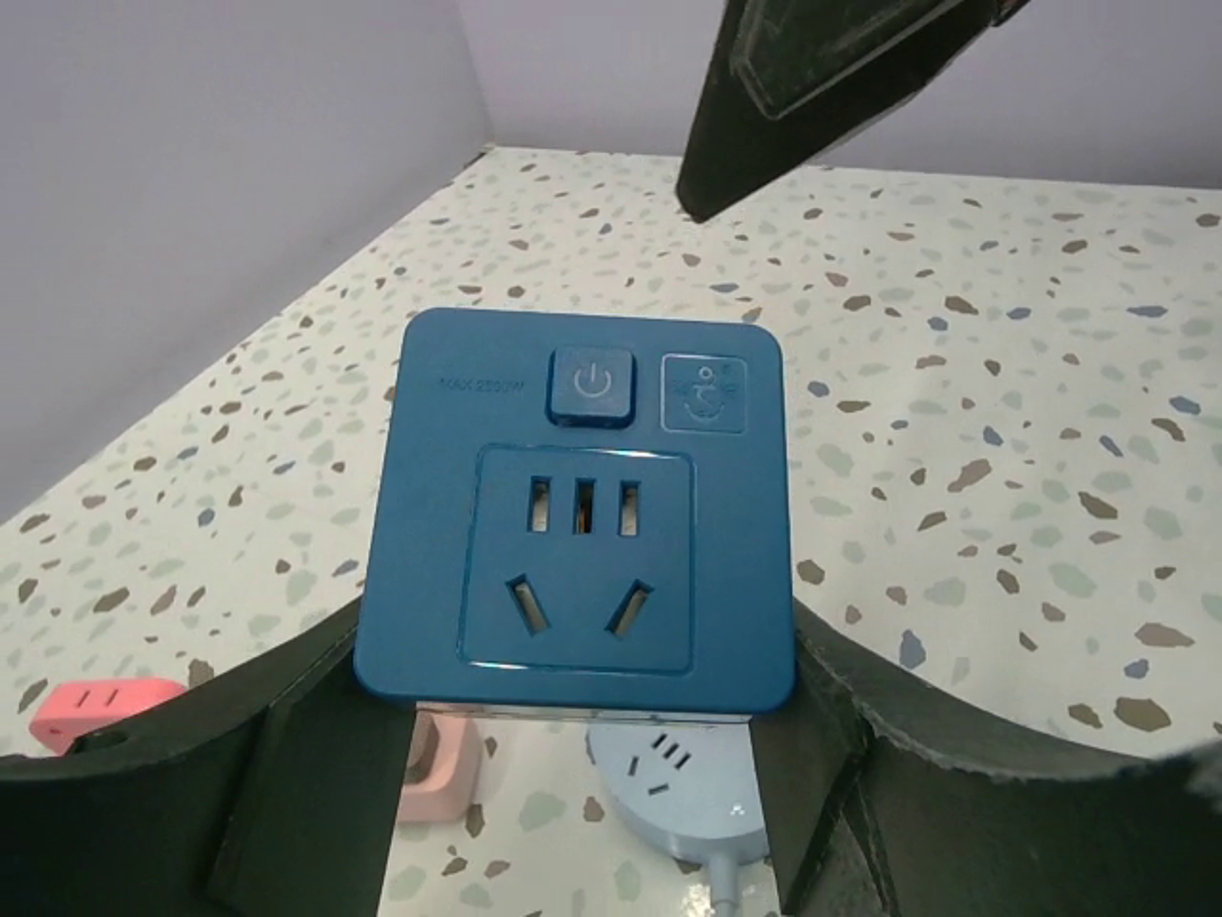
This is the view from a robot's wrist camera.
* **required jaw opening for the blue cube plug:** 6 cm
